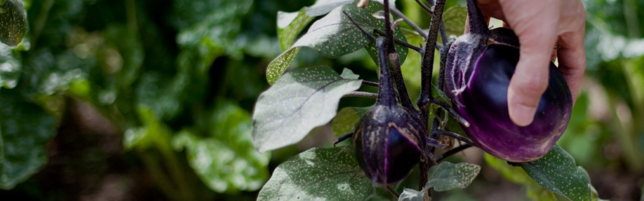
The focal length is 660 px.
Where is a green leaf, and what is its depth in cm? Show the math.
Pixel: (297, 106)
Opposite edges: (252, 136), (358, 79)
Size in pixels = sqrt((358 - 252)^2 + (136 - 79)^2) = 120 px
Physical size: about 7.4 cm
Distance from the camera = focal length * physical size / size in pixels = 660 * 7.4 / 120 = 40.7 cm
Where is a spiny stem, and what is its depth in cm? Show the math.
Pixel: (384, 77)
Opposite edges: (380, 37), (388, 105)
Size in pixels = sqrt((388 - 380)^2 + (105 - 37)^2) = 68 px
Physical size: about 4.3 cm
Distance from the camera = focal length * physical size / size in pixels = 660 * 4.3 / 68 = 41.7 cm
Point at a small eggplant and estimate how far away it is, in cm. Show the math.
Pixel: (388, 134)
Opposite edges: (384, 39), (390, 183)
Size in pixels = sqrt((390 - 384)^2 + (183 - 39)^2) = 144 px
Physical size: about 9.0 cm
Distance from the camera = focal length * physical size / size in pixels = 660 * 9.0 / 144 = 41.2 cm
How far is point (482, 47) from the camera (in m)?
0.430
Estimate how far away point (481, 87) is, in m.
0.420
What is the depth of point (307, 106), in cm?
40.7
